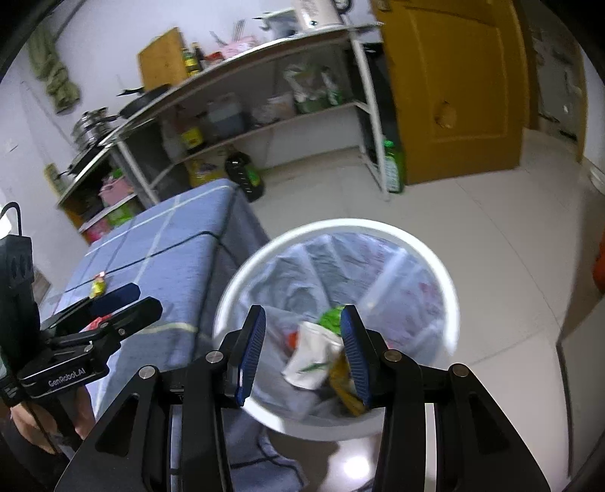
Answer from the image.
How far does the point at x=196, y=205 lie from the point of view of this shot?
416 mm
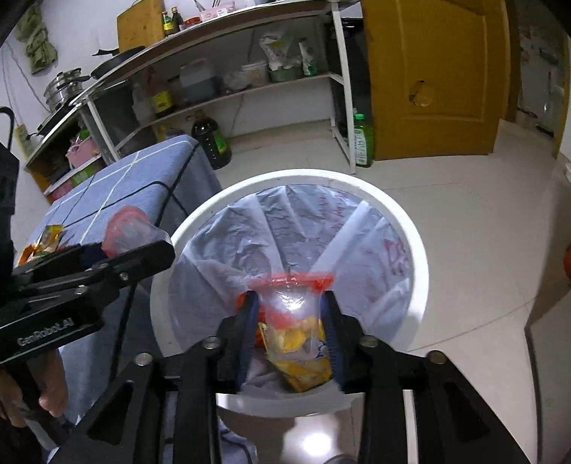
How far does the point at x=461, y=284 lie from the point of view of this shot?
495 mm
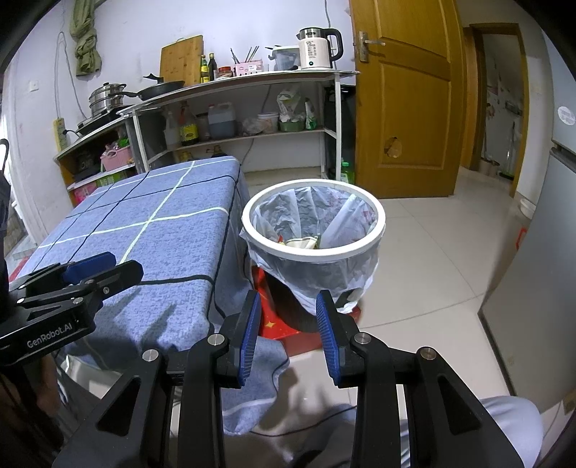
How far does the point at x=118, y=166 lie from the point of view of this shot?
902 mm
